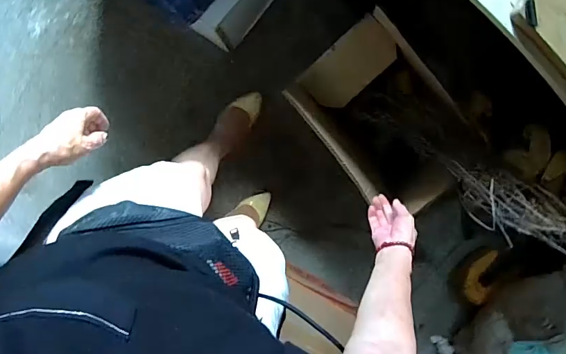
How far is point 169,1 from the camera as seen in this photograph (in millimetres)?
1178

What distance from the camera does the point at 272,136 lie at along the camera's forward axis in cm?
124.2

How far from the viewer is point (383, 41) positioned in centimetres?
90.6

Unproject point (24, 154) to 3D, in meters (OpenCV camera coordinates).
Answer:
(-0.277, -0.030, 0.402)

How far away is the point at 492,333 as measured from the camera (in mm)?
1217

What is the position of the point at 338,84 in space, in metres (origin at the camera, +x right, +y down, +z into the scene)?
(0.128, -0.207, 0.946)

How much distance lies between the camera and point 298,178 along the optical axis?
1258 mm

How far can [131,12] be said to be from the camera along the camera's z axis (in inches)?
45.72

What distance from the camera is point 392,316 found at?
46.2 centimetres

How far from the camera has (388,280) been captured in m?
0.52

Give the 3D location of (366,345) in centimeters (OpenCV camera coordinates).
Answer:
(9.2, 17.6, 42.4)

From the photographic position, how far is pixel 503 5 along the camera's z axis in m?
0.51
